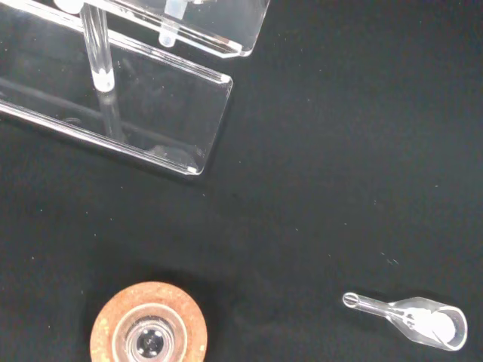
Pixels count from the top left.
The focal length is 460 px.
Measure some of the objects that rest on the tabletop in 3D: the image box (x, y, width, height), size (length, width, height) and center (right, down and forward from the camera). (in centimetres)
clear glass scoop: [343, 292, 125, 59]; [10.3, 3.3, 1.8]; [13.5, 11.0, 37.6] cm

